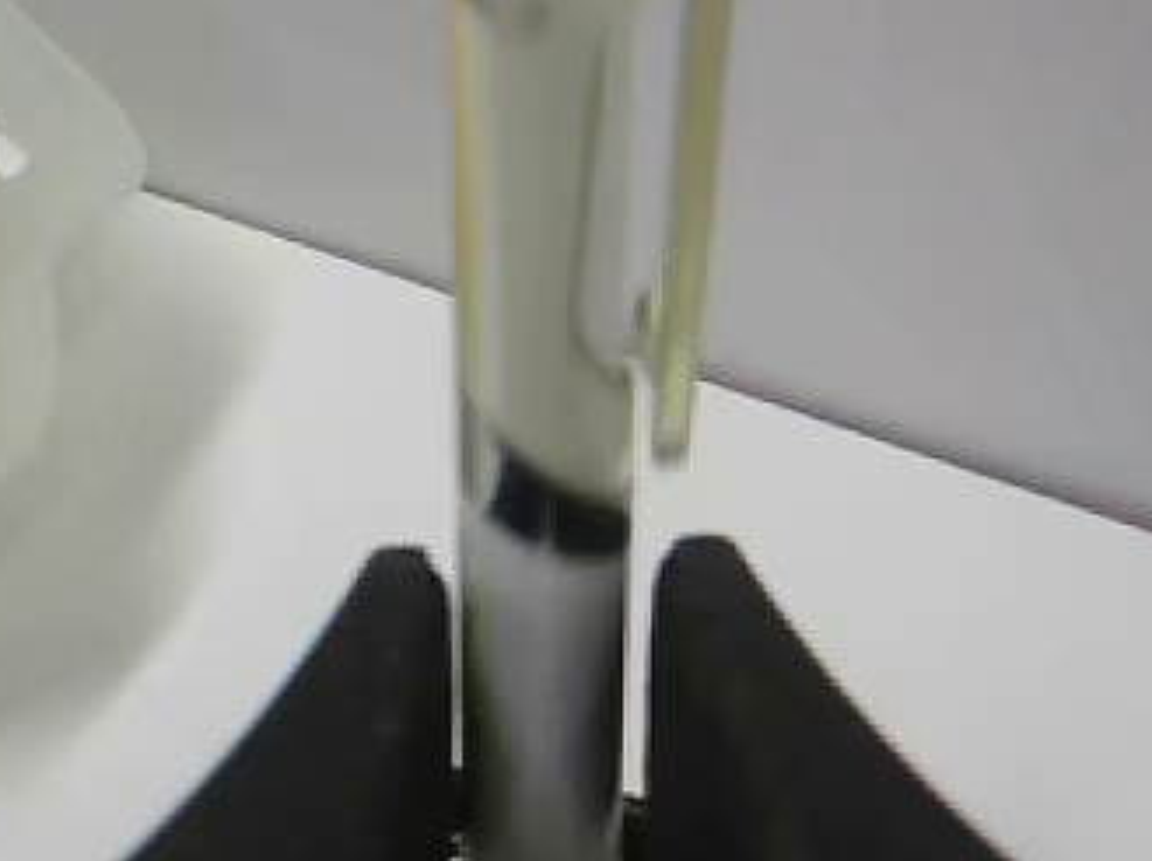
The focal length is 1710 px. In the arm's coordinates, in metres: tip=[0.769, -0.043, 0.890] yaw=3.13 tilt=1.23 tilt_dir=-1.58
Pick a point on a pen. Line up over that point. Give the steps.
Pen: pixel (554, 428)
Where the gripper would land: (558, 684)
Gap right in the picture ≈ 0.000 m
Gap up in the picture ≈ -0.001 m
Picture right, in the arm's axes = (cos(yaw), sin(yaw)) = (cos(3.13), sin(3.13)) = (-1.000, 0.012)
Picture up, in the arm's axes = (-sin(yaw), cos(yaw)) = (-0.012, -1.000)
Move = gap right × picture right + gap up × picture up = 0.000 × (-1.000, 0.012) + (-0.001) × (-0.012, -1.000) = (0.000, 0.001) m
New position = tip + move = (0.769, -0.043) + (0.000, 0.001) = (0.769, -0.042) m
Distance to move = √(0.000² + 0.001²) = 0.001 m
Lined up to begin with (within 0.02 m)? 0.001 < 0.02, so yes
